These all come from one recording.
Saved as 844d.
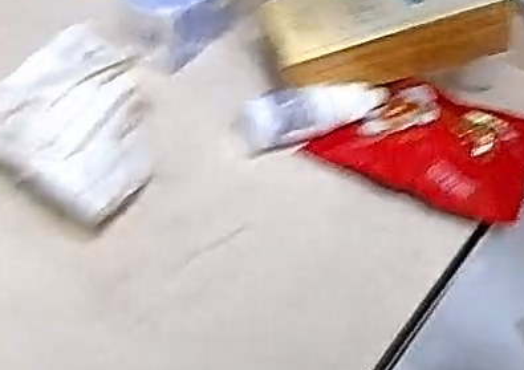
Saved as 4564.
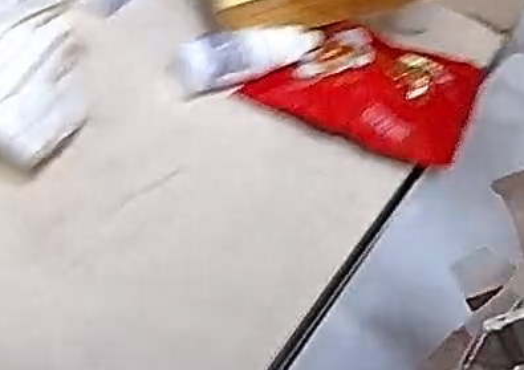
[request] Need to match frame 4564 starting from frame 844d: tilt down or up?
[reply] Down.
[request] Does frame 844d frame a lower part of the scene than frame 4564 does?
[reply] No.
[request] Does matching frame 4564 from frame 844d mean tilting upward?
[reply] No.
